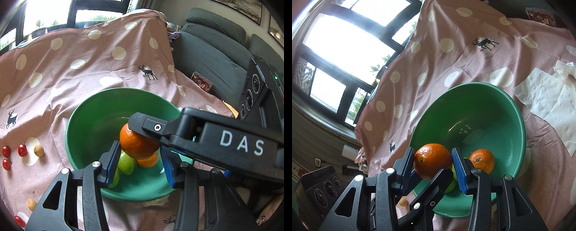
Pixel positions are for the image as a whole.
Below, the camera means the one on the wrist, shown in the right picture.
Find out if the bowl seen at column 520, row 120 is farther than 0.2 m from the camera No
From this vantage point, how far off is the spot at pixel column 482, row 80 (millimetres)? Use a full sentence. Along the camera's viewing axis, the spot at pixel column 482, row 80 is 248 mm out.
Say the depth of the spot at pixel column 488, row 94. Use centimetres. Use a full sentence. From the viewpoint of this photo, the spot at pixel column 488, row 94 is 14.7 cm away.
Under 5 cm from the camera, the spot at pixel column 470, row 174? No
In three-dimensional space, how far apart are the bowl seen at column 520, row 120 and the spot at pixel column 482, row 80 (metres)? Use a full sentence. As the crow flies, the bowl seen at column 520, row 120 to the spot at pixel column 482, row 80 is 0.200 m.
